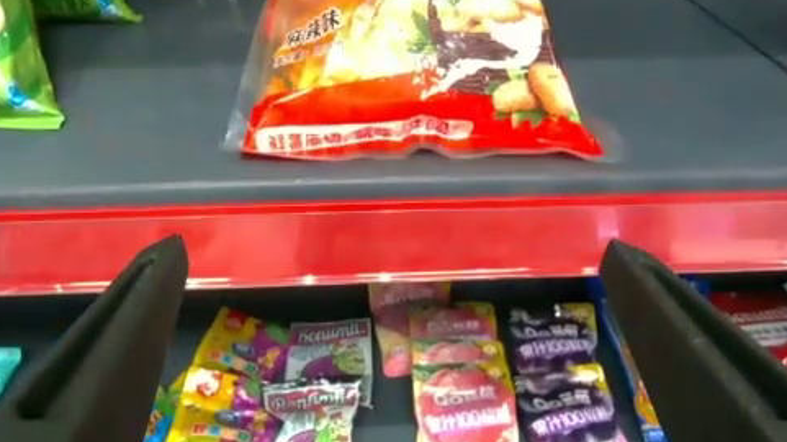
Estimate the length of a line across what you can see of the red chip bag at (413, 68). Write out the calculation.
Actual span ≈ 15.4 cm
Edge pixels: (247, 68), (560, 68)
Span in the image = 560 − 247 = 313 px
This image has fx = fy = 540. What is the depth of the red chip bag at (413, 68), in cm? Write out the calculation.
Depth = focal length × actual span / span in the image = 540 × 15.4 / 313 = 26.6 cm
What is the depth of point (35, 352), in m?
0.653
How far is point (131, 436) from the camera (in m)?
0.093
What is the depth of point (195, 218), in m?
0.244
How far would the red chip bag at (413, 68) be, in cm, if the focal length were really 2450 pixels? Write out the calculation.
Depth = focal length × actual span / span in the image = 2450 × 15.4 / 313 = 120.5 cm
